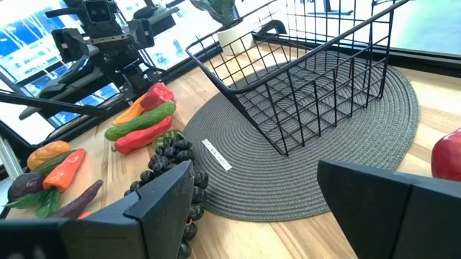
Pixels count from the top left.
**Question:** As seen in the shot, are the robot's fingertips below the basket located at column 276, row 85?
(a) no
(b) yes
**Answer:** (b)

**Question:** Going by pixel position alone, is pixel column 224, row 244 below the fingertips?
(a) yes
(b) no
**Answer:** (a)

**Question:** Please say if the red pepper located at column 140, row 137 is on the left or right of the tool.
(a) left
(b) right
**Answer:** (a)

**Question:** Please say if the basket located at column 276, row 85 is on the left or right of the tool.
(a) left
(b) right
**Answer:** (b)

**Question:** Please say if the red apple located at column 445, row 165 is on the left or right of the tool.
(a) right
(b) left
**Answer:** (a)

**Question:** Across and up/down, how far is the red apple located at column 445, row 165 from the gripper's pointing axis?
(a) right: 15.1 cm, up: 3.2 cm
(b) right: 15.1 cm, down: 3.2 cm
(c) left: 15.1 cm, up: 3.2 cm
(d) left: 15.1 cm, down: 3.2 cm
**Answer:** (b)

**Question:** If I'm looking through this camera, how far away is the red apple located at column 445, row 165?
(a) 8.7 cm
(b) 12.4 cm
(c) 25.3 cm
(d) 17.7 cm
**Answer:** (d)

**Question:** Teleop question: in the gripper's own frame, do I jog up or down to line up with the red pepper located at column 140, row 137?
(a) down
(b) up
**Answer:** (a)

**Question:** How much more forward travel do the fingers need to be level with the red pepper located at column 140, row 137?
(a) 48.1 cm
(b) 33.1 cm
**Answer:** (b)

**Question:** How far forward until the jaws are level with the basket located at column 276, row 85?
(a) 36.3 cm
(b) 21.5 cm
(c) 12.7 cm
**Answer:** (a)

